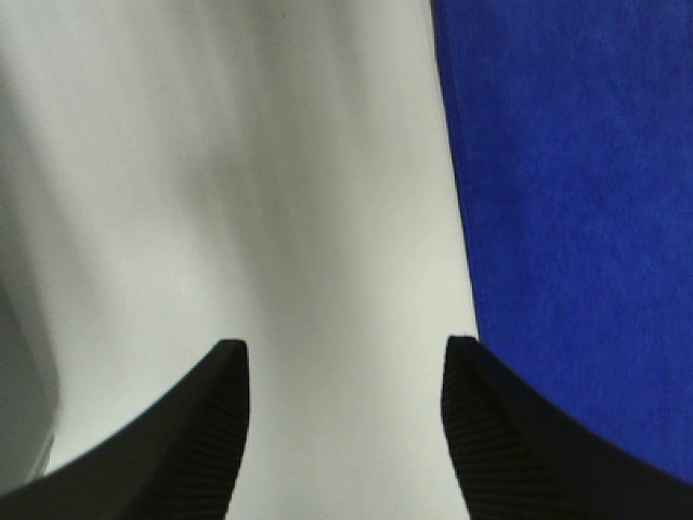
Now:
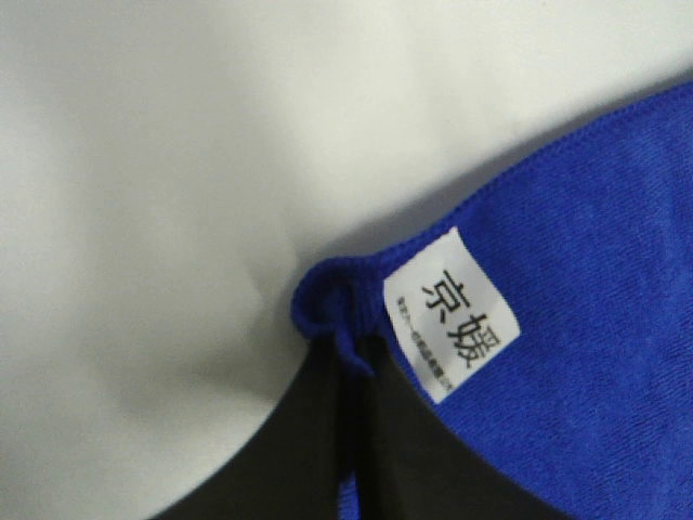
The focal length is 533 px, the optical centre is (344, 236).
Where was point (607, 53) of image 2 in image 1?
out of view
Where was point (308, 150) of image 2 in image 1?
out of view
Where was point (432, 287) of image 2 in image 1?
out of view
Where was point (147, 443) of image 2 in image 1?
out of view
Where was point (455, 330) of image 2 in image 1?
out of view
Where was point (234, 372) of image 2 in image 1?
out of view
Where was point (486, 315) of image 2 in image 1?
out of view
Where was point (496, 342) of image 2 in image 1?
out of view
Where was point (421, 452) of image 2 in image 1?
on the gripper
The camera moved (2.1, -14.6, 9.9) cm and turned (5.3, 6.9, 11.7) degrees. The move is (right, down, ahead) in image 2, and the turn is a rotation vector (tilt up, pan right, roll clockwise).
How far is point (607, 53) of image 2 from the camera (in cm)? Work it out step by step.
Match in image 1: out of view, so can't triangulate
Depth ≈ 13.7 cm
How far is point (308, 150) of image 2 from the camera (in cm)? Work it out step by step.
Match in image 1: out of view, so can't triangulate
Depth ≈ 11.5 cm
